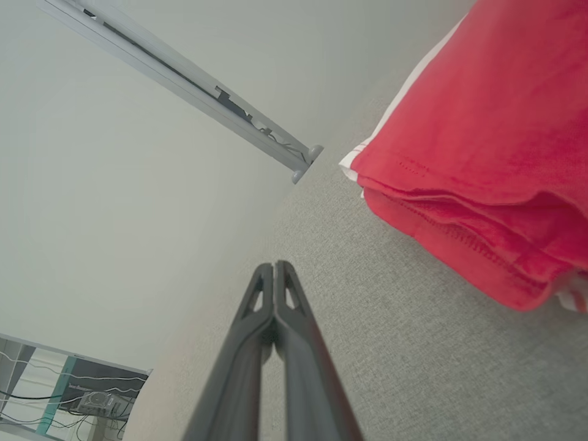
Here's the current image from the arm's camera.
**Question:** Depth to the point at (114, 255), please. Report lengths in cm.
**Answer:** Roughly 78.7 centimetres.

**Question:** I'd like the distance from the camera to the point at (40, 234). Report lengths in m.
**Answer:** Estimated at 0.707 metres.

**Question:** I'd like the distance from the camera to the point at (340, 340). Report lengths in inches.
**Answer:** Looks like 8.4 inches.

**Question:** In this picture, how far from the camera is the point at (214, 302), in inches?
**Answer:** The depth is 19.5 inches.

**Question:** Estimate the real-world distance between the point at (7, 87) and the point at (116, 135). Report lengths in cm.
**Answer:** Looks like 21.2 centimetres.

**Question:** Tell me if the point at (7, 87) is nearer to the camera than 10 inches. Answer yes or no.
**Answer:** no

